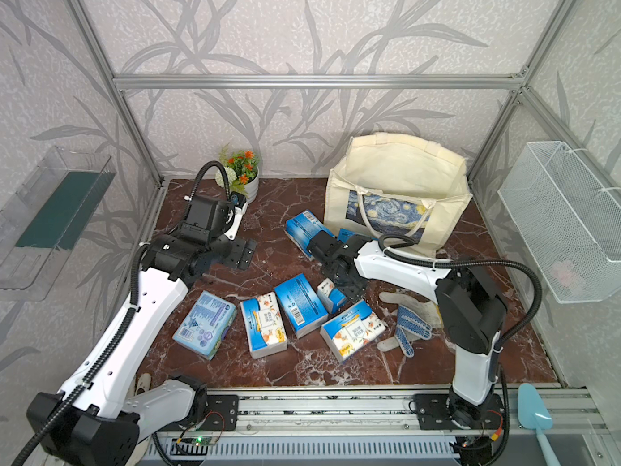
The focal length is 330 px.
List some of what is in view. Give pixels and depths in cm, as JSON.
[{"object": "white wire mesh basket", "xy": [588, 247], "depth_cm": 62.9}, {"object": "orange floral tissue pack", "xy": [349, 330], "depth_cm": 80.1}]
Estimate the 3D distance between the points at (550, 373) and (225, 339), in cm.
81.0
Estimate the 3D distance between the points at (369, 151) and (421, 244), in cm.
31.0
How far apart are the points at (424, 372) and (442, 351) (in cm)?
7.5
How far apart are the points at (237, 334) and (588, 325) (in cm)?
85.7
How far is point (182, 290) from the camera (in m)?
0.486
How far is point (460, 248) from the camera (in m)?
1.040
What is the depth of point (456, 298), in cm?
48.2
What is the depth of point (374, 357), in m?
0.830
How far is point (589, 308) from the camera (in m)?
0.773
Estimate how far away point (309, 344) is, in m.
0.855
